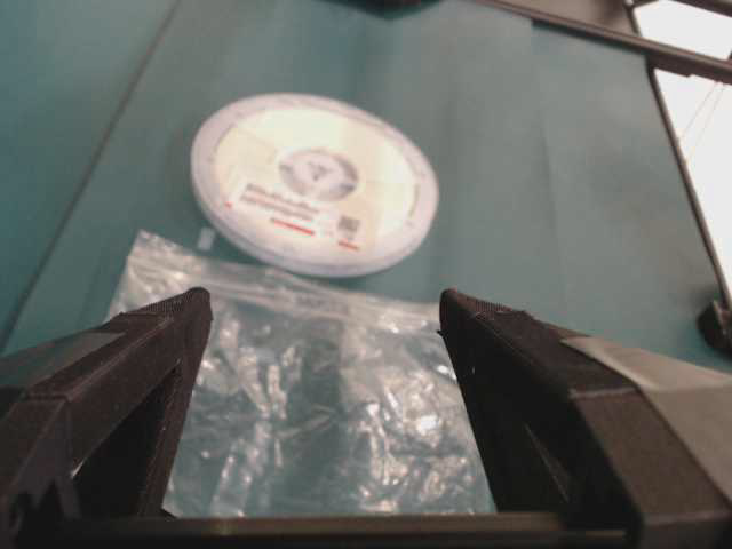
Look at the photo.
Of the point at x=55, y=244 and the point at x=644, y=144, the shallower in depth is the point at x=55, y=244.
The distance from the camera to the point at x=55, y=117 comes out to 45.3 cm.
Of the point at x=614, y=246 and the point at x=525, y=72, the one sitting further away is the point at x=525, y=72.
